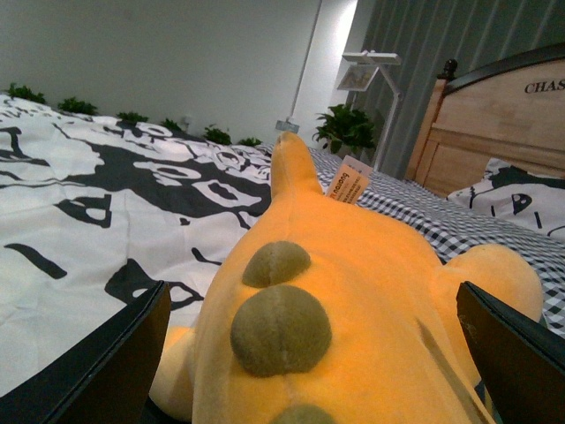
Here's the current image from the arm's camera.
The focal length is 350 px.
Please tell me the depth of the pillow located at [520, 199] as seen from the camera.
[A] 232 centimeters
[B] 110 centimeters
B
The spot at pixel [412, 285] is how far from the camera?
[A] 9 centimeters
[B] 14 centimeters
B
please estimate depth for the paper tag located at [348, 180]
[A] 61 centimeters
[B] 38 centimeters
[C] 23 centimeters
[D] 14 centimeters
C
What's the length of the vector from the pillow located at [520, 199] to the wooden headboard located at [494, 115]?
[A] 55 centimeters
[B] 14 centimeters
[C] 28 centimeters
A
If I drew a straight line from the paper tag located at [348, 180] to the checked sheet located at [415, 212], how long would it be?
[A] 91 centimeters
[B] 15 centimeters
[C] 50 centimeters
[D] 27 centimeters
C
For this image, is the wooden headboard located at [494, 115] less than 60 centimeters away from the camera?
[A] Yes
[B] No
B
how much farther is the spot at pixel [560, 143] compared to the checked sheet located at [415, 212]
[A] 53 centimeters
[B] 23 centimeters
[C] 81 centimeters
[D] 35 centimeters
A
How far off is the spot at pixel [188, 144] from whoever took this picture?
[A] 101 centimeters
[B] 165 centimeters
A
